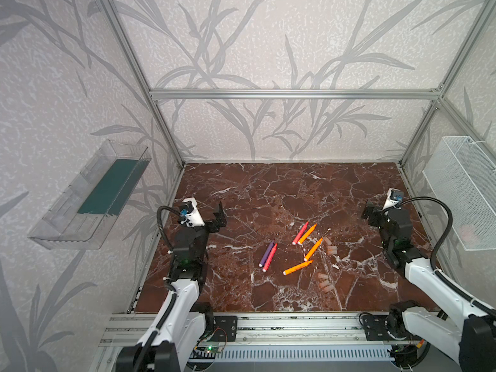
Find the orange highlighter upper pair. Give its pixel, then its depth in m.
(300, 241), 0.944 m
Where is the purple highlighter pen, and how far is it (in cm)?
(270, 246), 92.9 cm
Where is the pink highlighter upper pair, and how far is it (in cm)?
(306, 224), 99.9 cm
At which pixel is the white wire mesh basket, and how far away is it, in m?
(478, 214), 0.785 m
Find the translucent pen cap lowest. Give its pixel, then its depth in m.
(325, 284), 0.841 m
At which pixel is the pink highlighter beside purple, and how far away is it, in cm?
(274, 251), 91.5 cm
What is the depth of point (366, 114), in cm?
107.1
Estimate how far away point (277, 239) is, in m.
0.96
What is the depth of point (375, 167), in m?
1.23
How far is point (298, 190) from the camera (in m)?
1.12
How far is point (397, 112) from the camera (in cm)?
107.0
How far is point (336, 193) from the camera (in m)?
1.11
